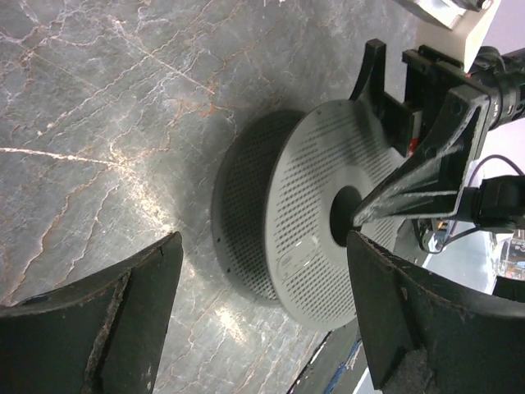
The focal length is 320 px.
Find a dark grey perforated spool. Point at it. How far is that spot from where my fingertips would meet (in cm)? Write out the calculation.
Where the fingertips would meet: at (262, 240), depth ≈ 14.9 cm
Dark grey perforated spool: at (247, 167), depth ≈ 28.3 cm
Ahead = object depth - fingertip depth = 28.3 - 14.9 = 13.4 cm
Right of the fingertips ≈ -1.5 cm
Down from the fingertips ≈ -4.6 cm
Total distance = √(ahead² + right² + down²) = √(13.4² + (-1.5)² + (-4.6)²) = 14.2 cm
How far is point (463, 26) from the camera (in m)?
0.21
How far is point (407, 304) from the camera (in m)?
0.08
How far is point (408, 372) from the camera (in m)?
0.08
